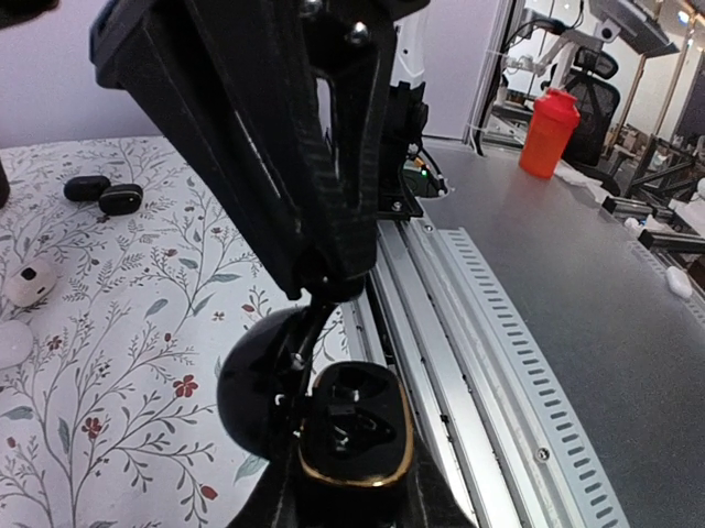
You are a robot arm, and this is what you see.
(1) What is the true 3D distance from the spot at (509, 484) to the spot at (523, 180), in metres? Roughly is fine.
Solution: roughly 0.55 metres
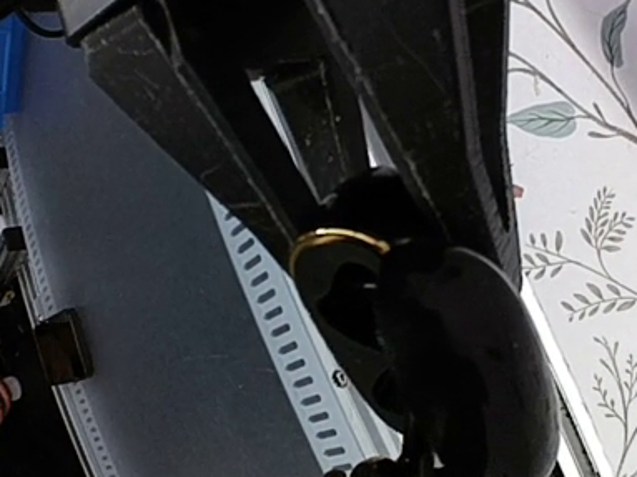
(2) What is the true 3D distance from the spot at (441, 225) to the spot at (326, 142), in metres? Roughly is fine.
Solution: roughly 0.05 metres
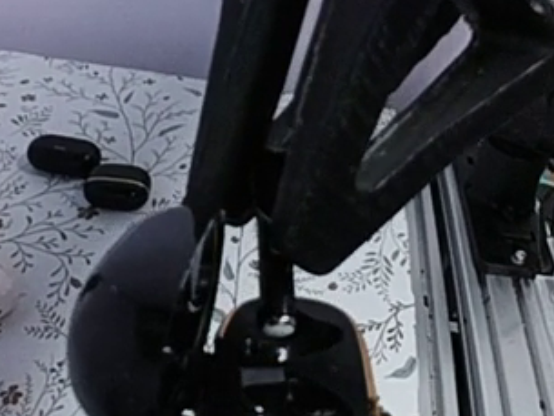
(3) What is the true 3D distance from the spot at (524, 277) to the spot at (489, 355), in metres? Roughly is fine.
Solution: roughly 0.09 metres
